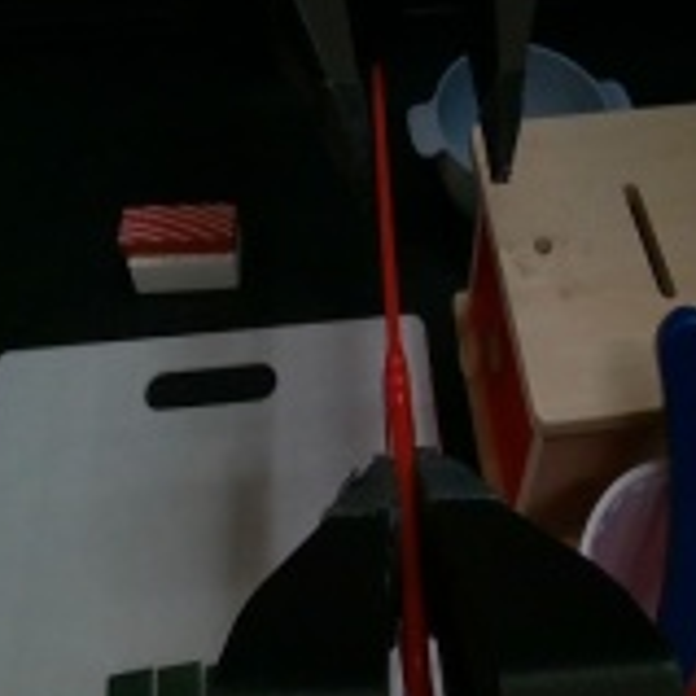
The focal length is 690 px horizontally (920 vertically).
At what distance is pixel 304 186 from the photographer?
0.511 metres

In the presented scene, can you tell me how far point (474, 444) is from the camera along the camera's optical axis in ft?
1.314

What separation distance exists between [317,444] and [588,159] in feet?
0.616

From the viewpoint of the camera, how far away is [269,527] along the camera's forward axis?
1.234 ft

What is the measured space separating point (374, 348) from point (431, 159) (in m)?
0.141

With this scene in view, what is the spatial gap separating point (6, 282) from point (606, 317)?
38.4 centimetres

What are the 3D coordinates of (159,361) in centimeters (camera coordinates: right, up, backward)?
(-11.8, -0.7, -43.3)

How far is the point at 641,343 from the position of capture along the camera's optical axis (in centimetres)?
28.1

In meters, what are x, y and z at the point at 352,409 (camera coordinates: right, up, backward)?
(0.003, -0.028, -0.413)

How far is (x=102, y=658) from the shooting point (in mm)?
342

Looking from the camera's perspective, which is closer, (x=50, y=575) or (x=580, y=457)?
(x=580, y=457)

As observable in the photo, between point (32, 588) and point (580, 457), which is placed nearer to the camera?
point (580, 457)

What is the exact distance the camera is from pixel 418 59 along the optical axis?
0.587 metres

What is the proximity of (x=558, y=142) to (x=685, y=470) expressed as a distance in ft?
0.505

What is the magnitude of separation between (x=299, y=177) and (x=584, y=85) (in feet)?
0.717

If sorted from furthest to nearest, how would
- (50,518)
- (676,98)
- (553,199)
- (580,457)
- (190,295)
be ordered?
(676,98), (190,295), (50,518), (553,199), (580,457)

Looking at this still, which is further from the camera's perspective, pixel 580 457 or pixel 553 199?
pixel 553 199

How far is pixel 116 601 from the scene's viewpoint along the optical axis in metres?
0.357

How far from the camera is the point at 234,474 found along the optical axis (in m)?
0.392

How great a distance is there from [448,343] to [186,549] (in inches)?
7.37

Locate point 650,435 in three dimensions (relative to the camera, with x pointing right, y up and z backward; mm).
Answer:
(122, -27, -271)

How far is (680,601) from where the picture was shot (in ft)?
0.817

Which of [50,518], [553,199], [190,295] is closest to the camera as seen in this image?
[553,199]
